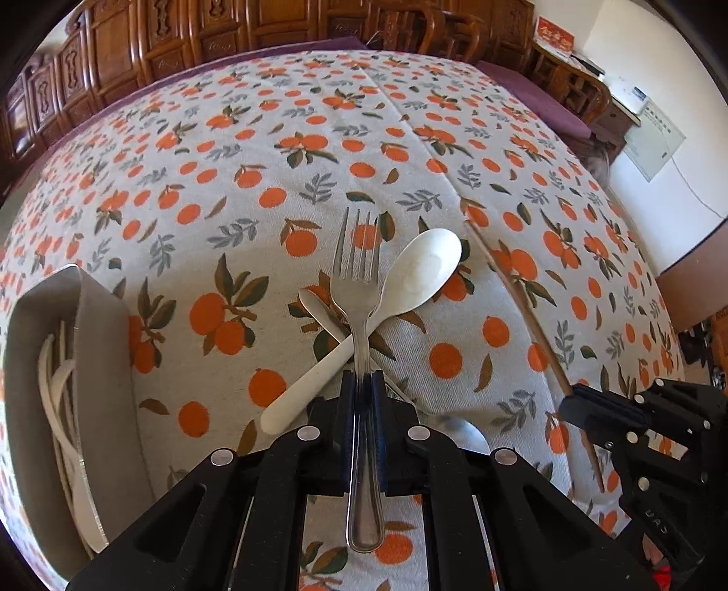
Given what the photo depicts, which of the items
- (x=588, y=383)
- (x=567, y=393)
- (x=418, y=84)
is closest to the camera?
(x=567, y=393)

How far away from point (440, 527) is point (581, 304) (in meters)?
0.22

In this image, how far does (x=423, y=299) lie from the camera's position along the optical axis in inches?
6.36

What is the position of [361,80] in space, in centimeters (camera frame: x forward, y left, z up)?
(29.5, 0.4, 32.0)

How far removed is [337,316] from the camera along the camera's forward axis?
0.16 meters

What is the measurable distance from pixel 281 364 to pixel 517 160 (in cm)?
31.5

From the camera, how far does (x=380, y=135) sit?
0.768 ft

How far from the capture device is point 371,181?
20.5 centimetres

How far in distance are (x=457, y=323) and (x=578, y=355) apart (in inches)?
4.30

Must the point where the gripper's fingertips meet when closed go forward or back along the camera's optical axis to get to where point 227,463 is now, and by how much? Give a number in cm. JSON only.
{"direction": "back", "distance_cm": 6.7}

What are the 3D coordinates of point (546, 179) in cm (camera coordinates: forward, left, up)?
(24.8, -21.2, 15.1)

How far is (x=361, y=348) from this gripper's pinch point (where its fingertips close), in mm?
22

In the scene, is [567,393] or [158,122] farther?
[158,122]

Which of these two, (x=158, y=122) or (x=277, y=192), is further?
(x=158, y=122)

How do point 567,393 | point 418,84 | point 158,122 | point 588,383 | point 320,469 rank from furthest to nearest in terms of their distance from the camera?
point 418,84
point 158,122
point 588,383
point 567,393
point 320,469

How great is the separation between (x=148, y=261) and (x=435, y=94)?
15.61 inches

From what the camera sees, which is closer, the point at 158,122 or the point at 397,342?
the point at 397,342

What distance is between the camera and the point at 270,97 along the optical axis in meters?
0.26

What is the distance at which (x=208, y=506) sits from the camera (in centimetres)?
4.7

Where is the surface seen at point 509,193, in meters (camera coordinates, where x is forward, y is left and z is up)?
(0.222, -0.138, 0.109)

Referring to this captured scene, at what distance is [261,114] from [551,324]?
34.7 cm

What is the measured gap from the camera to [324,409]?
0.319 feet

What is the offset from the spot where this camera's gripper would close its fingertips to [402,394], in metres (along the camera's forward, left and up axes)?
(0.015, -0.021, -0.011)

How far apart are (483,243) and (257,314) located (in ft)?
0.54

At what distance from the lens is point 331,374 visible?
143 millimetres

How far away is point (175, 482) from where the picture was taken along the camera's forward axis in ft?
0.36

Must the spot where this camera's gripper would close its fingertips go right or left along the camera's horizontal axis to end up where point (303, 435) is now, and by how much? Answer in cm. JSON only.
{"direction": "left", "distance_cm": 1.8}
